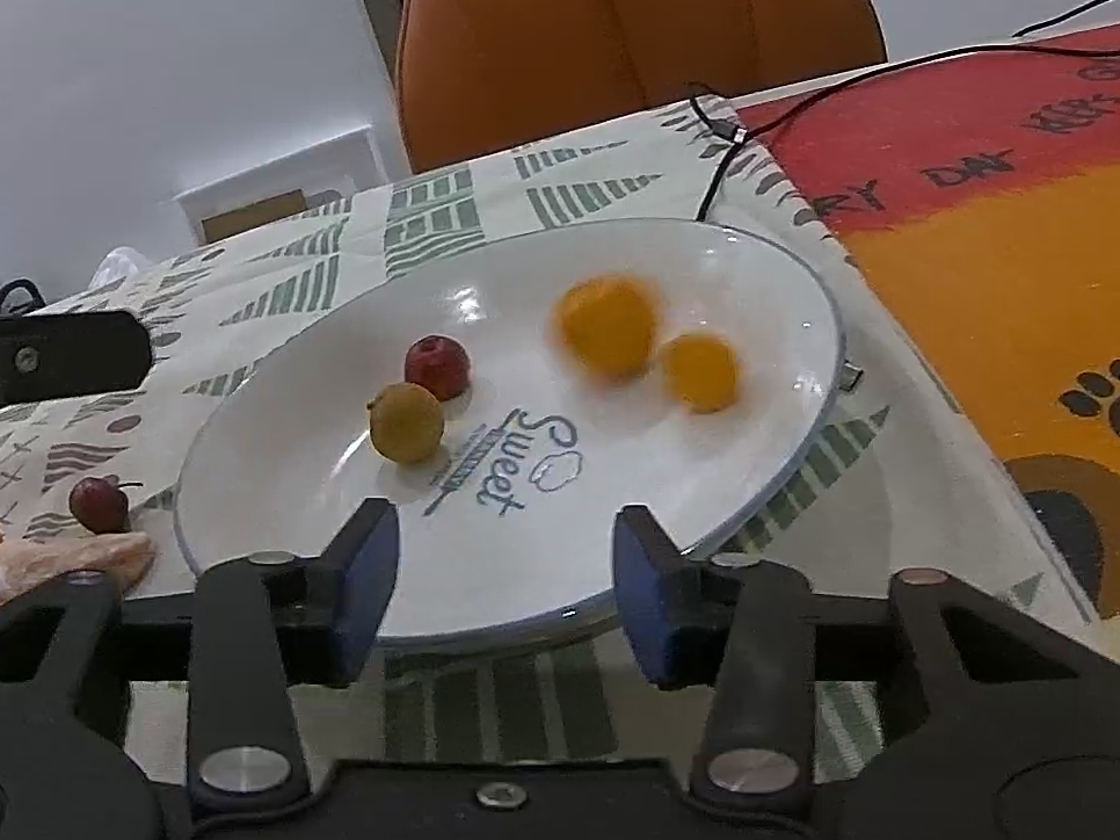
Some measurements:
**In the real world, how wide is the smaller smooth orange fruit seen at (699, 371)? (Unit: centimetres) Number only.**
2.4

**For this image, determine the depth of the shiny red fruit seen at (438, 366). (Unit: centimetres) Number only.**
30.9

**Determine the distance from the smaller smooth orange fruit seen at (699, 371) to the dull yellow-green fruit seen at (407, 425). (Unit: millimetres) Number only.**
94

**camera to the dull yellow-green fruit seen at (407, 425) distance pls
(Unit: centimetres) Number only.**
27.7

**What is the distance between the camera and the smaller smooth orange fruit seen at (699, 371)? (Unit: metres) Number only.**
0.251

